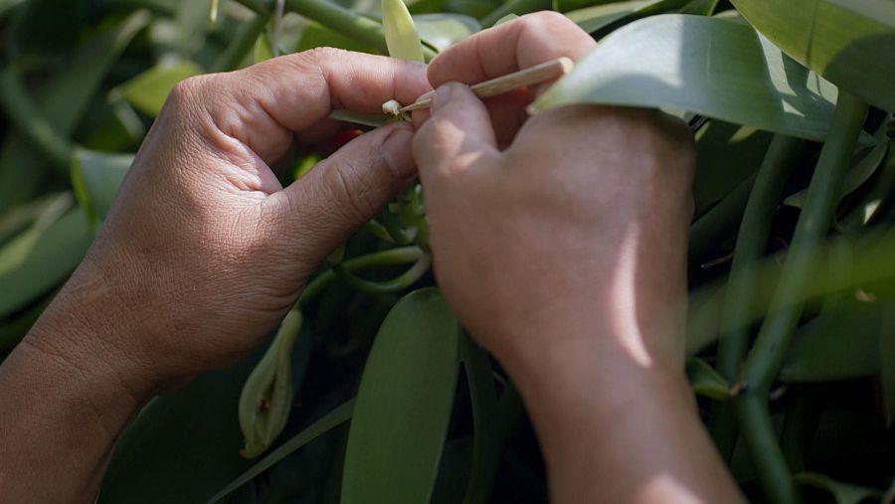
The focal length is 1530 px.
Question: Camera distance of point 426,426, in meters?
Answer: Approximately 0.503 meters.

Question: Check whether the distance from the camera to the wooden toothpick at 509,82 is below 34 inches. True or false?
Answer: True.

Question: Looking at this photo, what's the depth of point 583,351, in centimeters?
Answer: Approximately 41.8 centimeters.

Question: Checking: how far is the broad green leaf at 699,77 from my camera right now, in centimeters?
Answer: Approximately 44.3 centimeters.

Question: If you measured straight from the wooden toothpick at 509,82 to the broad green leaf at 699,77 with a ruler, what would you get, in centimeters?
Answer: Approximately 6.4 centimeters.

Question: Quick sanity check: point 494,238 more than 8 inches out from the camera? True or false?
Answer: True.

